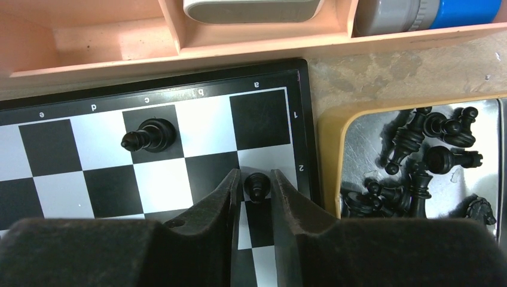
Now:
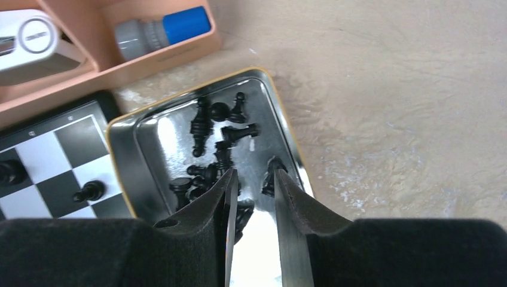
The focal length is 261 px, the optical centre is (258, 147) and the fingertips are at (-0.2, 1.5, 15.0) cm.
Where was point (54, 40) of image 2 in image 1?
out of view
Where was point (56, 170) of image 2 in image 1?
[217, 147]
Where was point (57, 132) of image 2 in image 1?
[234, 98]
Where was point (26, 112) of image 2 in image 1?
[207, 63]
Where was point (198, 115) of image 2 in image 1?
[415, 123]
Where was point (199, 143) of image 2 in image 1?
[401, 158]
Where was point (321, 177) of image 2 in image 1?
out of view
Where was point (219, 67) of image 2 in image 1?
[447, 67]
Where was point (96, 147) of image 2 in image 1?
[276, 131]
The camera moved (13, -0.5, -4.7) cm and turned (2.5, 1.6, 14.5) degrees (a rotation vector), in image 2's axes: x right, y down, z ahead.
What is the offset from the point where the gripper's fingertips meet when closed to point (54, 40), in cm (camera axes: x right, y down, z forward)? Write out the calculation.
Same point in image 1: out of view, so can't triangulate
Depth by eye ≈ 15.4 cm
Right of the camera ≈ -12.2 cm
Down from the camera ≈ -6.4 cm
From the fingertips = (right, down, depth) - fingertips = (-12.2, -6.4, 15.4) - (-0.2, 1.5, 15.0) = (-12.0, -7.9, 0.4) cm
Is that point where the fingertips would close? no
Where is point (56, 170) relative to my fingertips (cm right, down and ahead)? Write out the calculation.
Same point in image 1: (217, 147)
Lens distortion: small
With the camera's turn undone = (217, 147) rotated by (-2.5, -1.6, -14.5) degrees = (212, 170)
Disparity in x = 212 - 56 = 156 px
Pixels from centre = 212 - 258 = -46 px
Depth = (focal length × move right - pixels from centre × move ahead) / disparity = (261 × 13 - (-46) × (-4.7)) / 156 = (3393 - 216.2) / 156 = 3176.8 / 156 = 20.4 cm
Right of the camera ≈ -16.1 cm
Down from the camera ≈ 1.8 cm
From the fingertips = (right, down, depth) - fingertips = (-16.1, 1.8, 20.4) - (-0.2, 1.5, 15.0) = (-15.9, 0.3, 5.4) cm
Is that point where the fingertips would close? no
